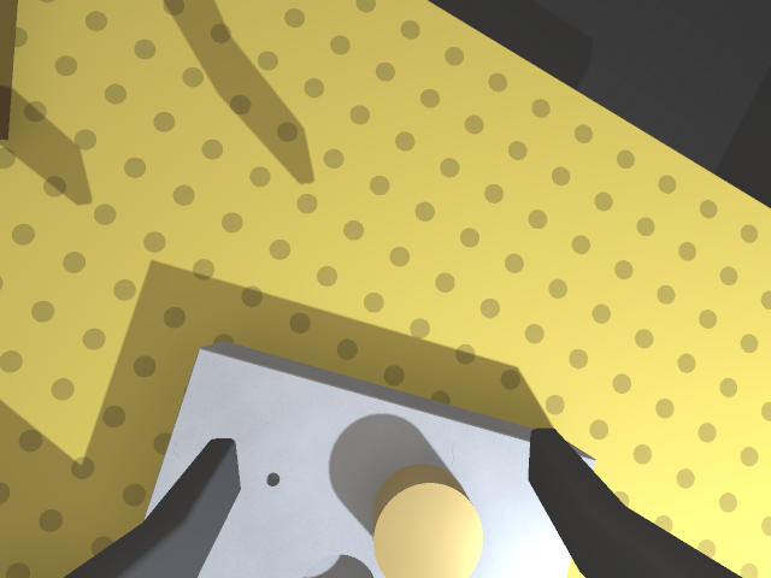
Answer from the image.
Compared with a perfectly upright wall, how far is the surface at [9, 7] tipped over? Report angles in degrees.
around 0 deg
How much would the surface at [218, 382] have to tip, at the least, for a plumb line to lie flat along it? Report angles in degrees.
around 90 deg
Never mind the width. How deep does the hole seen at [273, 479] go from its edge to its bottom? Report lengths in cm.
around 0.7 cm
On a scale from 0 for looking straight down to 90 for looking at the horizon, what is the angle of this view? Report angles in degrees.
around 5 deg
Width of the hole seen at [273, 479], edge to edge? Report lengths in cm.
around 0.5 cm
